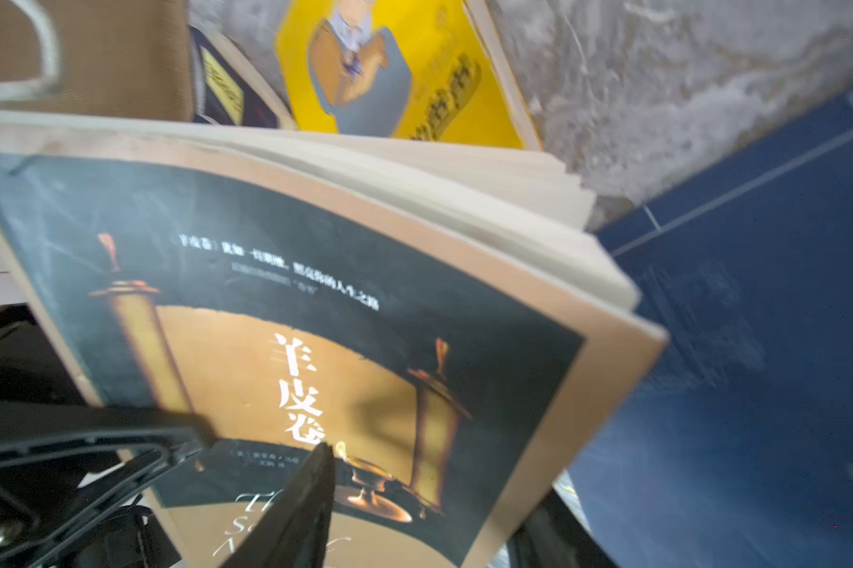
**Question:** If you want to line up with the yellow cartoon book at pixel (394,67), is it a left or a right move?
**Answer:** Left

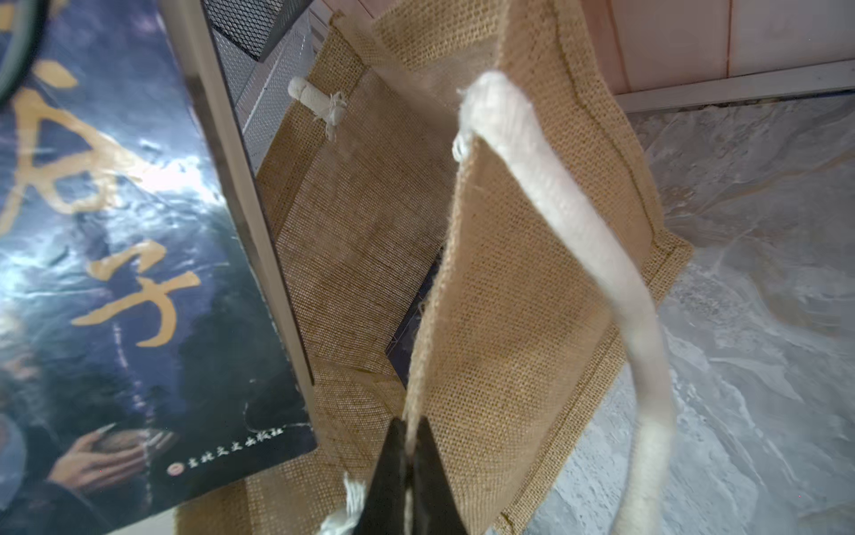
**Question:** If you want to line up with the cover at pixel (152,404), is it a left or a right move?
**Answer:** Left

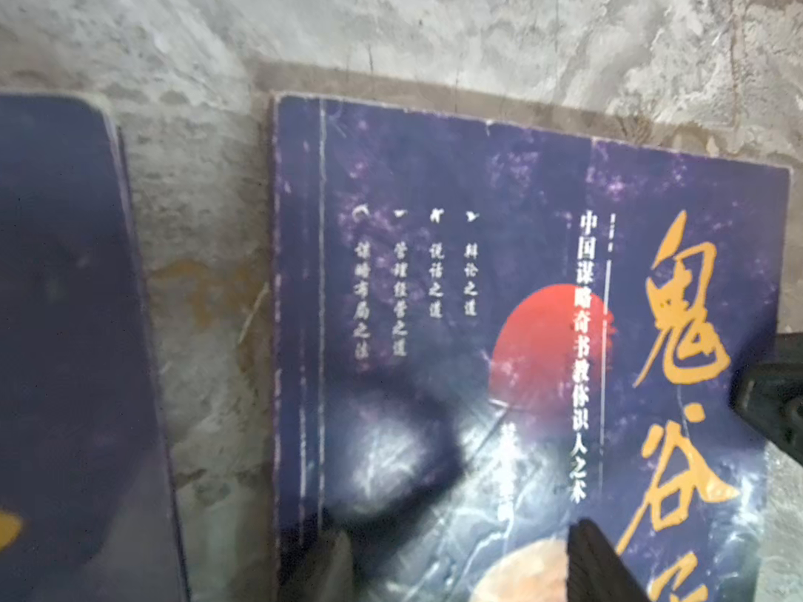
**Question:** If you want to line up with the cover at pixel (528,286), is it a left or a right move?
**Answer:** Right

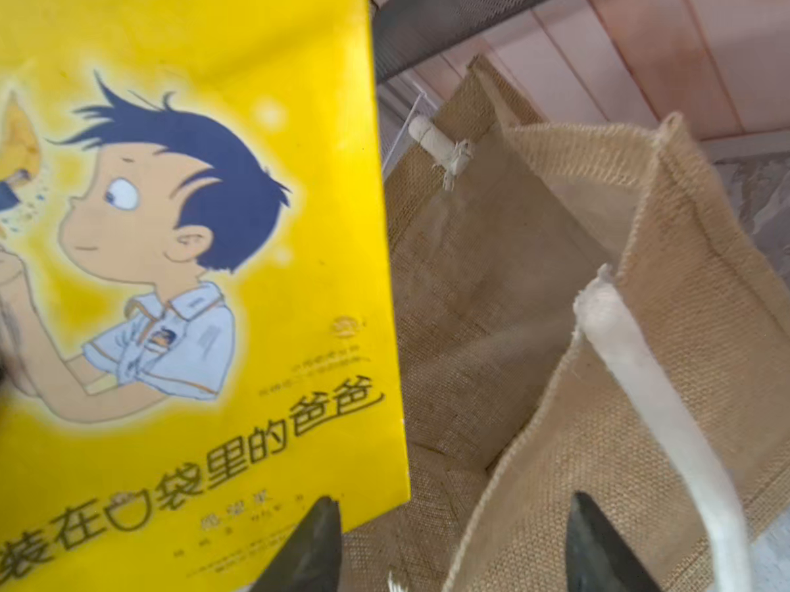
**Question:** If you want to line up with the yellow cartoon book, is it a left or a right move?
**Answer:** Left

